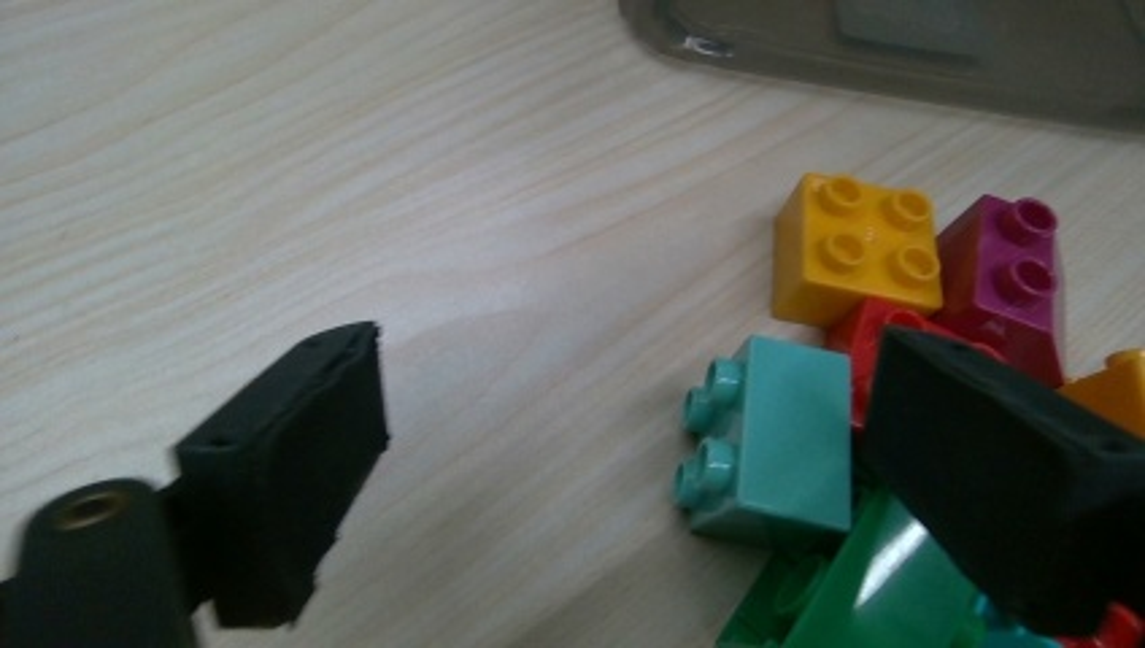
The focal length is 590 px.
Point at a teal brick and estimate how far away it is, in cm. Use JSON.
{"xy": [773, 438], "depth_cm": 10.2}
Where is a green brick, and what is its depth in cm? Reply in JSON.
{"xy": [865, 579], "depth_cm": 9.2}
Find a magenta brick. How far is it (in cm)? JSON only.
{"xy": [1011, 276], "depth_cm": 11.7}
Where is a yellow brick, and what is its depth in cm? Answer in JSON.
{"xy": [854, 247], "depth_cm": 13.1}
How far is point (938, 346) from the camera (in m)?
0.08
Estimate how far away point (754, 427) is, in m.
0.10
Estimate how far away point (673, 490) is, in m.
0.12
